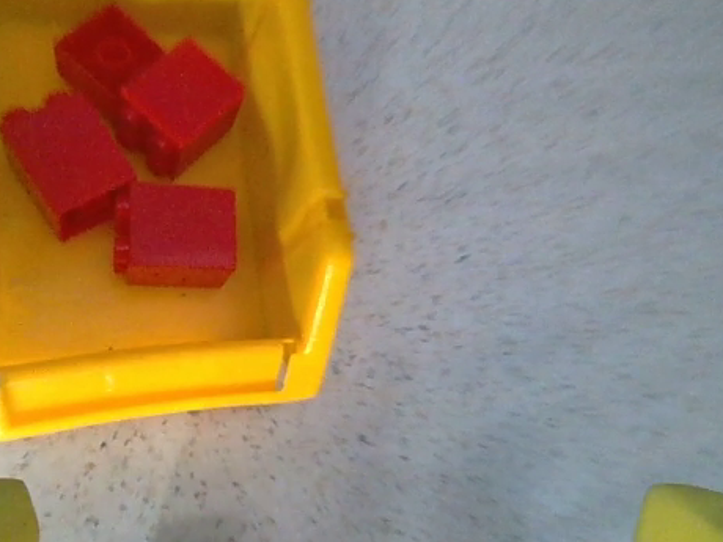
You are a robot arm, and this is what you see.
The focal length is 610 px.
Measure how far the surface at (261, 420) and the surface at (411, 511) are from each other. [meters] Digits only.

0.076

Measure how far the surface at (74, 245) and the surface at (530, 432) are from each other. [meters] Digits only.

0.218

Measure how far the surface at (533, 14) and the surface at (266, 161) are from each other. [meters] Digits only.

0.219

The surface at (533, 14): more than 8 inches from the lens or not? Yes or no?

yes

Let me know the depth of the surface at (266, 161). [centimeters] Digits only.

23.6

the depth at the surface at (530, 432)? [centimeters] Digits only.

29.2

